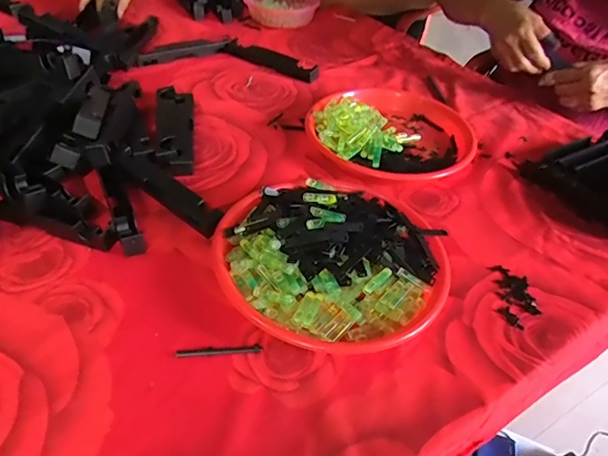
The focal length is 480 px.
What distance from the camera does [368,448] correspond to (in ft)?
1.321

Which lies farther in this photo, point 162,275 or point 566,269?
point 566,269

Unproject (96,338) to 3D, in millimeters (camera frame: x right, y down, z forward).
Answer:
(-203, 108, 468)

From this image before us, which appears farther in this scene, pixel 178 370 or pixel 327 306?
pixel 327 306

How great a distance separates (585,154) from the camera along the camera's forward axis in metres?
0.796

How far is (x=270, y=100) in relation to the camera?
825 millimetres

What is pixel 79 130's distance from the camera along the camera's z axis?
593 mm

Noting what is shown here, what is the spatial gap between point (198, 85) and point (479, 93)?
51.6 centimetres

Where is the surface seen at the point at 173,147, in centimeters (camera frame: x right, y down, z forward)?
(-18.6, -11.5, 68.3)

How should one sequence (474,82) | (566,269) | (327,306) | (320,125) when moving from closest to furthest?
1. (327,306)
2. (566,269)
3. (320,125)
4. (474,82)

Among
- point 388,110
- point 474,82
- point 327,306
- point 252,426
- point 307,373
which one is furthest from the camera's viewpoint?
point 474,82

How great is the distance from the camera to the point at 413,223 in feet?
1.867

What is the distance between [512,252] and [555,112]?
1.477ft

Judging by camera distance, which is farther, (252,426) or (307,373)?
(307,373)

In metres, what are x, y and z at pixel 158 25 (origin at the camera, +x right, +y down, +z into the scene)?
(-0.312, -0.433, 1.026)

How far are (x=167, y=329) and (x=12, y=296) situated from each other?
0.169 meters

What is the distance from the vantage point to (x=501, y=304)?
1.739ft

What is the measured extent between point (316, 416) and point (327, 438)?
2.1cm

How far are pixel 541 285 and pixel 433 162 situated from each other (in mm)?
241

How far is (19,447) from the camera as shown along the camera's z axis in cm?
39.0

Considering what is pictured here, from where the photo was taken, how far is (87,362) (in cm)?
44.8

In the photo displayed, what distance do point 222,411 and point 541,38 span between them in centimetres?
75.5

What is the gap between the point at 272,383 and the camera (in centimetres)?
44.3
